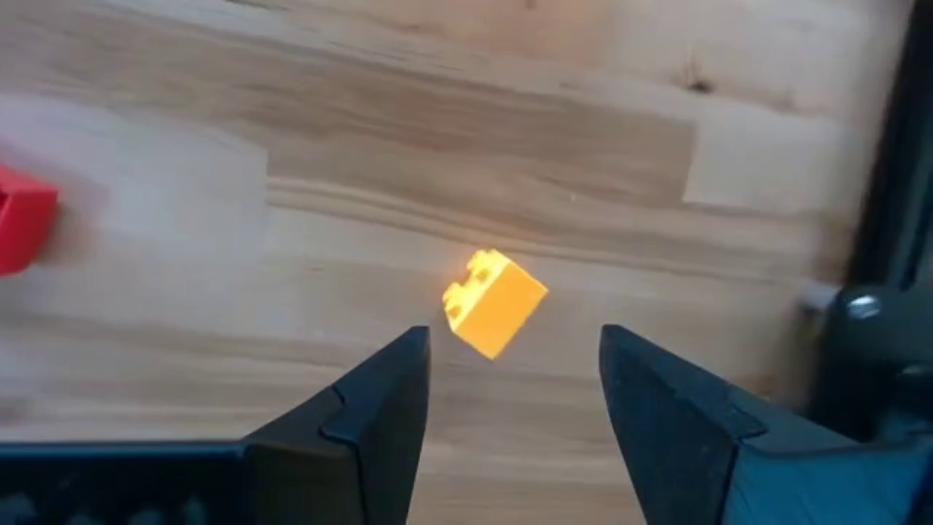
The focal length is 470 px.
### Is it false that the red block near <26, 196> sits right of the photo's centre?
yes

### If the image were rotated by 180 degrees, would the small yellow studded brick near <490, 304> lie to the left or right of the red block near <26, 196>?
left

